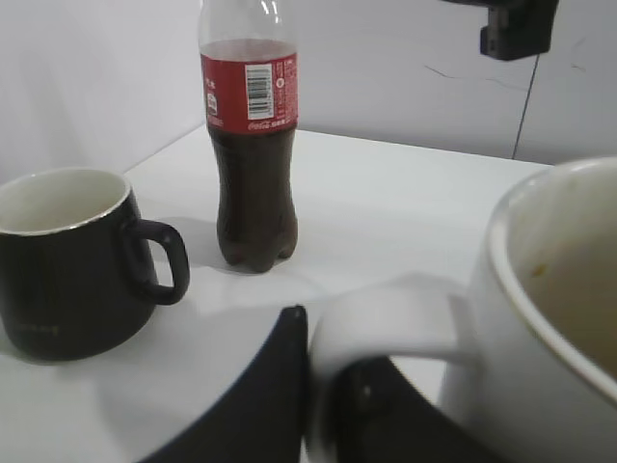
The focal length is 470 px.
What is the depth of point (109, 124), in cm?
47.1
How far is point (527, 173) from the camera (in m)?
0.52
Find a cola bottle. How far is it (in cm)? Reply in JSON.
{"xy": [247, 43], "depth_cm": 28.0}
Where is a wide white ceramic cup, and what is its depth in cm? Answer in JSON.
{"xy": [562, 284], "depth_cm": 11.8}
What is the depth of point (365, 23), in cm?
56.0
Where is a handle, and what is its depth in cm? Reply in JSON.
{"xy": [157, 231], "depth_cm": 27.1}
